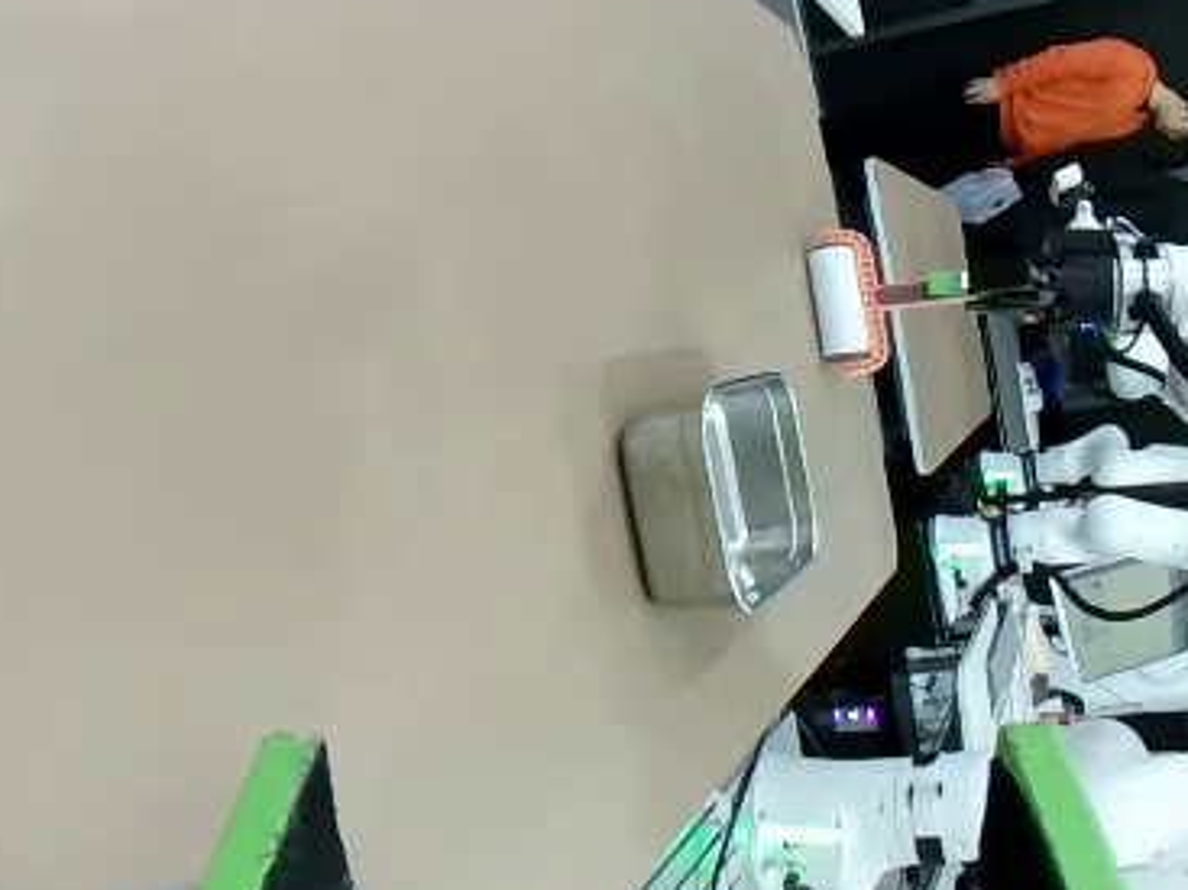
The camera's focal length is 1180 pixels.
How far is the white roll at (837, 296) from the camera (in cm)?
110.7
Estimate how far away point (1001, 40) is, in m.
3.549
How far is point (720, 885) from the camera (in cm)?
101.2
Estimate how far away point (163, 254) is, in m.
0.351
